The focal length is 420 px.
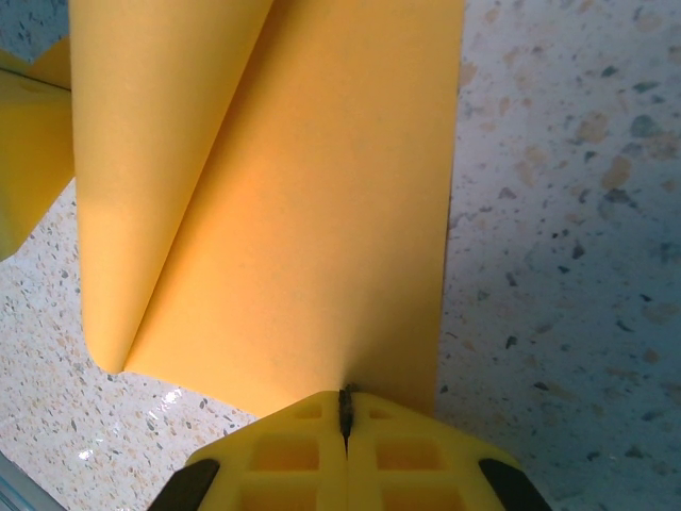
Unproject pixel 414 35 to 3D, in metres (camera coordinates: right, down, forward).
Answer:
(0.012, -0.036, 0.066)

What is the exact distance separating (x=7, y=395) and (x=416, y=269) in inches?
9.04

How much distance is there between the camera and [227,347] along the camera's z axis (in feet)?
0.357

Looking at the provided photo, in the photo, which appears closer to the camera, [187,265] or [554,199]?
[554,199]

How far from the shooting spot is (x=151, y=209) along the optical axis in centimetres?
8.6

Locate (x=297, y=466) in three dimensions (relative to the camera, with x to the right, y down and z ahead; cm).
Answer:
(-0.8, 3.6, 7.2)

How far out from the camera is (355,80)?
73 mm

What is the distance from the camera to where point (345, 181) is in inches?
3.12

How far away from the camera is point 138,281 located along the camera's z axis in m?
0.101

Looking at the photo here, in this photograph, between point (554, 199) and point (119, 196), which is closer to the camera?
point (554, 199)

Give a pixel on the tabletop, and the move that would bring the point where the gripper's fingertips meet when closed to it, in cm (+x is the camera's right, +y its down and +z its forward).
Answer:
(564, 213), offset (3.2, -4.2, -3.1)

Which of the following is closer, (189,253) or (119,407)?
(189,253)

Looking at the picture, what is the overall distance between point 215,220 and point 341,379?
46 mm

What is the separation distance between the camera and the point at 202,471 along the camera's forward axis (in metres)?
0.060

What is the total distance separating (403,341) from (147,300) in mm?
71

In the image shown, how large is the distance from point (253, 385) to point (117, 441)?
0.287 feet

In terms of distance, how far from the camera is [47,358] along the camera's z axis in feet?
0.557

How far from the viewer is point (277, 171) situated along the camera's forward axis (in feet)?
0.281
